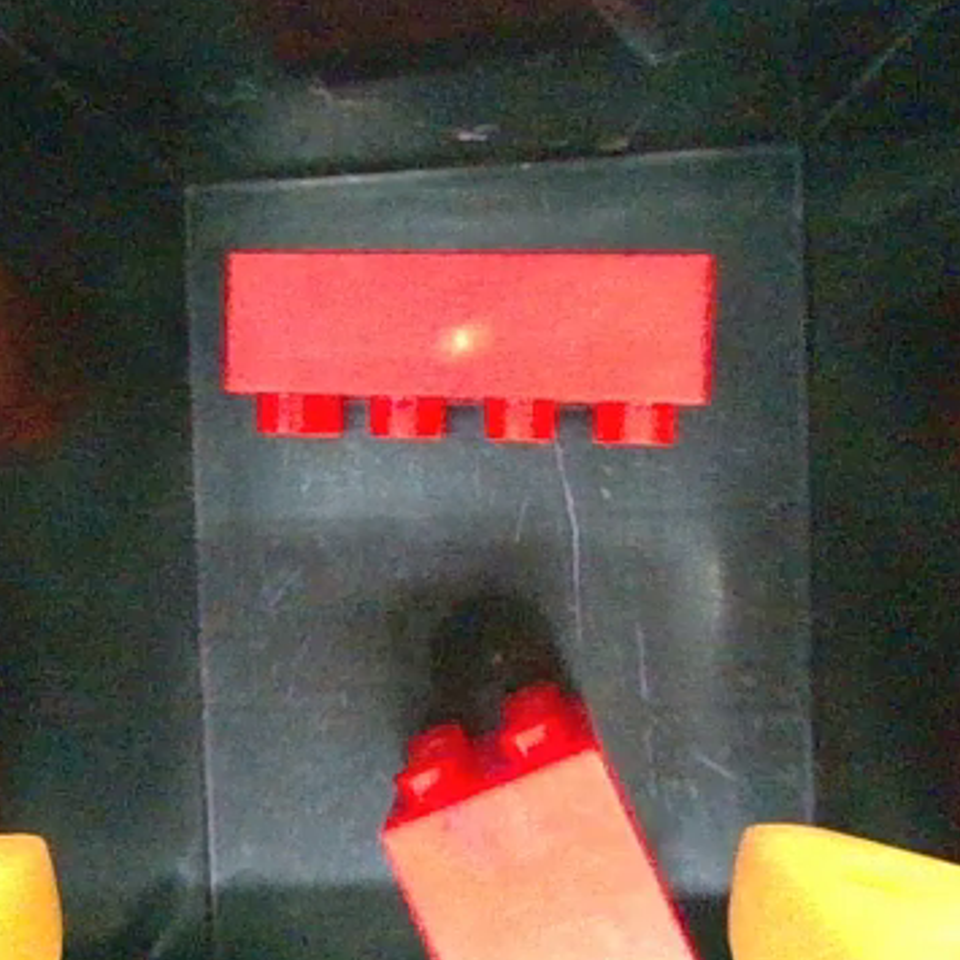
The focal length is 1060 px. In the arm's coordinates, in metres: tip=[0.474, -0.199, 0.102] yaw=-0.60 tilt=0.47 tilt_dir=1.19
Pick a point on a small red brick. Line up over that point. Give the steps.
Small red brick: at (550, 912)
Where the gripper would land: (437, 733)
Gap right in the picture ≈ 0.015 m
Gap up in the picture ≈ -0.017 m
Picture right, in the arm's axes = (cos(yaw), sin(yaw)) = (cos(-0.60), sin(-0.60)) = (0.825, -0.565)
Picture up, in the arm's axes = (-sin(yaw), cos(yaw)) = (0.565, 0.825)
Move = gap right * picture right + gap up * picture up = 0.015 * (0.825, -0.565) + (-0.017) * (0.565, 0.825) = (0.003, -0.022) m
Target = tip + move = (0.474, -0.199) + (0.003, -0.022) = (0.477, -0.221) m
Length of the move = sqrt(0.003^2 + (-0.022)^2) = 0.022 m
Lined up before moving (within 0.02 m)? 0.022 >= 0.02, so no
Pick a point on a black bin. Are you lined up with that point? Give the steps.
Black bin: at (68, 520)
Where the gripper would land: (437, 733)
Gap right in the picture ≈ -0.043 m
Gap up in the picture ≈ 0.032 m
Picture right, in the arm's axes = (cos(yaw), sin(yaw)) = (cos(-0.60), sin(-0.60)) = (0.825, -0.565)
Picture up, in the arm's axes = (-sin(yaw), cos(yaw)) = (0.565, 0.825)
Move = gap right * picture right + gap up * picture up = -0.043 * (0.825, -0.565) + 0.032 * (0.565, 0.825) = (-0.017, 0.051) m
Target = tip + move = (0.474, -0.199) + (-0.017, 0.051) = (0.457, -0.148) m
Length of the move = sqrt((-0.017)^2 + 0.051^2) = 0.054 m
Lined up (within 0.02 m)? 0.054 >= 0.02, so no
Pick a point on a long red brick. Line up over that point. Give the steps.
Long red brick: at (466, 331)
Where the gripper would land: (437, 733)
Gap right in the picture ≈ 0.005 m
Gap up in the picture ≈ 0.057 m
Picture right, in the arm's axes = (cos(yaw), sin(yaw)) = (cos(-0.60), sin(-0.60)) = (0.825, -0.565)
Picture up, in the arm's axes = (-sin(yaw), cos(yaw)) = (0.565, 0.825)
Move = gap right * picture right + gap up * picture up = 0.005 * (0.825, -0.565) + 0.057 * (0.565, 0.825) = (0.036, 0.044) m
Target = tip + move = (0.474, -0.199) + (0.036, 0.044) = (0.510, -0.155) m
Length of the move = sqrt(0.036^2 + 0.044^2) = 0.057 m
Lined up before moving (within 0.02 m)? 0.057 >= 0.02, so no
